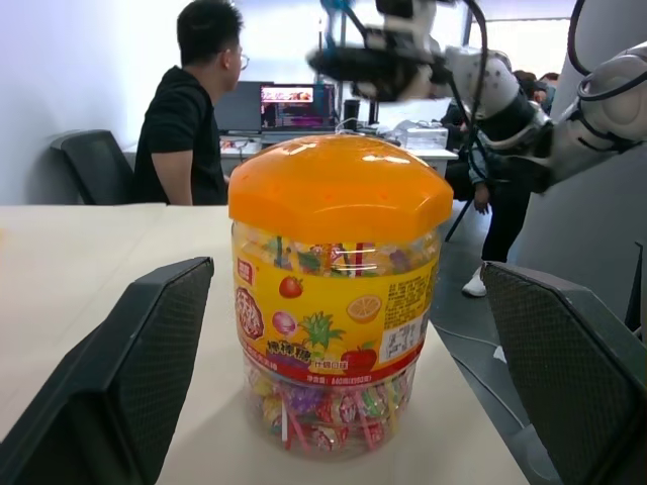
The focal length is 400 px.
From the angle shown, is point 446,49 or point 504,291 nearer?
point 504,291

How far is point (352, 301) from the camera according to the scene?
209 millimetres

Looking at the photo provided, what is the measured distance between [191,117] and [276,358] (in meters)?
0.950

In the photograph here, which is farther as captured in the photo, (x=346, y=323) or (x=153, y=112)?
(x=153, y=112)

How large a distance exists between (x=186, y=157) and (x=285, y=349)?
888 millimetres

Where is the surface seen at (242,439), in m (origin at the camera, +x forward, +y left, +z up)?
(0.289, 0.060, -0.145)

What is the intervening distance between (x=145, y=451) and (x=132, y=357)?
1.7 cm

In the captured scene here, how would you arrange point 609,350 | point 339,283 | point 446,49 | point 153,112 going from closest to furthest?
point 609,350 → point 339,283 → point 446,49 → point 153,112

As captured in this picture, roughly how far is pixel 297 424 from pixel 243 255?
0.119 meters

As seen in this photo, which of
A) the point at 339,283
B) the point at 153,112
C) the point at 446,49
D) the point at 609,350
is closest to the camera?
the point at 609,350

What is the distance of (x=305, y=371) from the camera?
0.228 meters

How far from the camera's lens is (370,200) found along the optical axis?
19.4 cm

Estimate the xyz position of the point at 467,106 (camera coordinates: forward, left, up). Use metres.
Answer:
(0.405, -0.148, 0.141)

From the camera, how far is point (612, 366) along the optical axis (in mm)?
59

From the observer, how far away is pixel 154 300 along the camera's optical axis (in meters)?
0.069

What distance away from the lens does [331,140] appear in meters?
0.236

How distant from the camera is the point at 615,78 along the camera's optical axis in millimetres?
347

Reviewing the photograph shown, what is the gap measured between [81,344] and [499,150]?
46.1 centimetres

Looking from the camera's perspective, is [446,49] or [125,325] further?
[446,49]

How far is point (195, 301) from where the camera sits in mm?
87

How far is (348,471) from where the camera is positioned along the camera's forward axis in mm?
272

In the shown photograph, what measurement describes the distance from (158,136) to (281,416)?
0.891 metres

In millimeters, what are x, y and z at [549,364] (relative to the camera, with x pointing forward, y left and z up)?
(73, -42, -23)
